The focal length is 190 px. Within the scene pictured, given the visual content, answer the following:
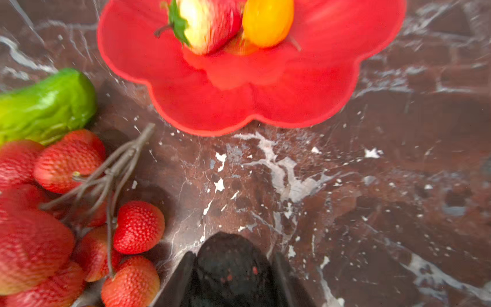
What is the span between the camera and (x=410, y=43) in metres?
0.209

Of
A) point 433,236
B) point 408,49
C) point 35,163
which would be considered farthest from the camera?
point 408,49

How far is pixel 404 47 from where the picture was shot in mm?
208

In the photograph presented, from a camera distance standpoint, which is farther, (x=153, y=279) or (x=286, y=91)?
(x=286, y=91)

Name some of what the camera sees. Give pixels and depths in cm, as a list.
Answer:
- dark bumpy avocado (225,281): 8.1 cm

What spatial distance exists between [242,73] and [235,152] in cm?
7.8

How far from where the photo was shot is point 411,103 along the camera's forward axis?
198 millimetres

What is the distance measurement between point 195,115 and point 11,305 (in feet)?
0.512

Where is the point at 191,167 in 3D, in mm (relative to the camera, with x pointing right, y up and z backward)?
(-53, -13, -186)

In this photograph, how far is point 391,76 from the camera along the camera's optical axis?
203mm

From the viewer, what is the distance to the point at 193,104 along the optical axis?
0.165 metres

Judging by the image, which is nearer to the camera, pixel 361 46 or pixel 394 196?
pixel 361 46

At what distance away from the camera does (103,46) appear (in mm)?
151

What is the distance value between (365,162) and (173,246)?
18.8 cm

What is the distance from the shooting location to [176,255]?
17.3 centimetres

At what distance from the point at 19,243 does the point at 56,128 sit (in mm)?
112

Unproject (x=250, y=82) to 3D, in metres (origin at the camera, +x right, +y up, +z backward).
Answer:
(0.005, 0.068, -0.199)

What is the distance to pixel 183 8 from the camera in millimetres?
161
